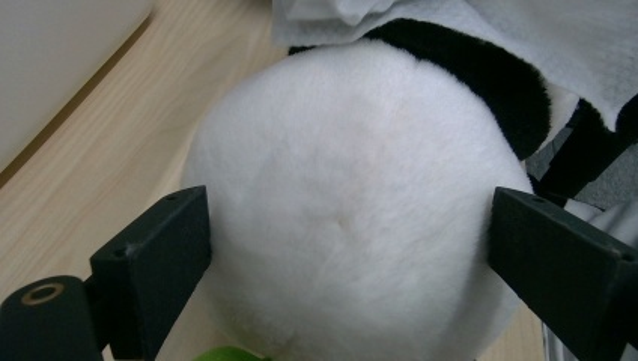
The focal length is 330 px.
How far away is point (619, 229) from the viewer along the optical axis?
0.978 feet

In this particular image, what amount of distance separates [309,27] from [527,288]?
0.103 metres

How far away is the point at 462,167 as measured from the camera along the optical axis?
86mm

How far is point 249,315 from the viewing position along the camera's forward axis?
87 mm

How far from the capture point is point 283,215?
8.3cm

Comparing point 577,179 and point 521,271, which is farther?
point 577,179

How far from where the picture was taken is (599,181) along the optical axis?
3.533ft

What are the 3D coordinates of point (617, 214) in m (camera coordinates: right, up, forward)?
(0.293, -0.033, 0.318)

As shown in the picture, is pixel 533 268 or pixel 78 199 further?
pixel 78 199

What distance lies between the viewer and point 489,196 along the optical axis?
87 mm

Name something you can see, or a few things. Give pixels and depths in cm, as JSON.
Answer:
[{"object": "white fur", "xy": [346, 218], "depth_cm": 7.9}]

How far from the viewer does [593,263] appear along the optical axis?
57 millimetres

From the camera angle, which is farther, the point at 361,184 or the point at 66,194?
the point at 66,194

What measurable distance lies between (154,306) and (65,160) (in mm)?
196

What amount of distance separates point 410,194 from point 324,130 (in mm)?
28

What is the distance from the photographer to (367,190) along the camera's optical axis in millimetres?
80

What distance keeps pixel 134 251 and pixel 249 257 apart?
3.2cm

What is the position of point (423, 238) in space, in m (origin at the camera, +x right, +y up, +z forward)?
(0.025, -0.014, 0.079)
